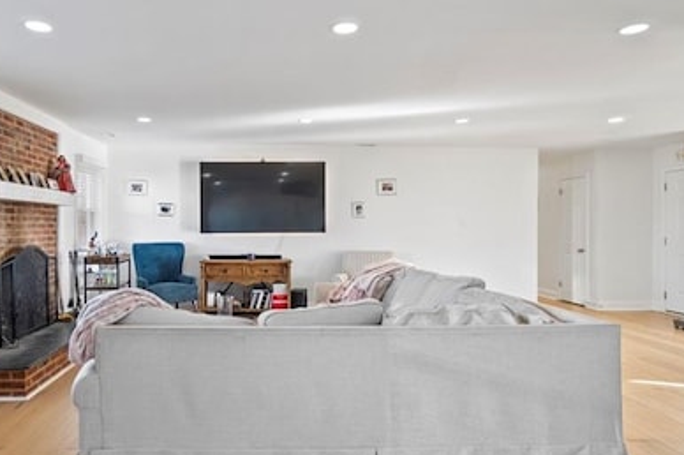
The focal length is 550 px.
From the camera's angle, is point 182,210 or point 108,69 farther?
point 182,210

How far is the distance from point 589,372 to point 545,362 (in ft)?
0.60

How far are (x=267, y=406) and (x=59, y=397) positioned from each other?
2161 mm

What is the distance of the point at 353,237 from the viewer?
7.35 m

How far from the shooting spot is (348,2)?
2.60 m

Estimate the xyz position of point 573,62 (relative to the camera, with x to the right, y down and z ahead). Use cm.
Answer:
(146, -105, 373)

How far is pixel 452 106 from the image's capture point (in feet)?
16.2

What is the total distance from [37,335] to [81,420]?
105 inches

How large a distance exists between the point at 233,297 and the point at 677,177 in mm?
5798

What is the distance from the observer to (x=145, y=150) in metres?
6.90

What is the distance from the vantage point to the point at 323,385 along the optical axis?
220 centimetres

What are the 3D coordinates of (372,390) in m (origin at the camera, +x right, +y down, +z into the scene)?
(0.11, 0.65, 2.22)

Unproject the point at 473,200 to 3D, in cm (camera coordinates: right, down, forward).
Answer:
(172, -36, 763)

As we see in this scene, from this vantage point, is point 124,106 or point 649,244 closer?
point 124,106

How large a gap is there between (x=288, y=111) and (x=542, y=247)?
5863 millimetres

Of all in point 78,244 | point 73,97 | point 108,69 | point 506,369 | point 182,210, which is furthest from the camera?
point 182,210

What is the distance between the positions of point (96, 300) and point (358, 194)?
5251 mm

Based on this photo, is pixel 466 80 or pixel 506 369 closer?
pixel 506 369

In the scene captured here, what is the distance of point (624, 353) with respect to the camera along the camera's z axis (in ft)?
17.0

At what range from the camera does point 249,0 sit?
2.54 m

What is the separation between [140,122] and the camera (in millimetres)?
5376

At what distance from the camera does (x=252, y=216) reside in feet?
22.2

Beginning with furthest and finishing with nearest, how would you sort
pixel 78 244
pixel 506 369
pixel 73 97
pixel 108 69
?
pixel 78 244, pixel 73 97, pixel 108 69, pixel 506 369
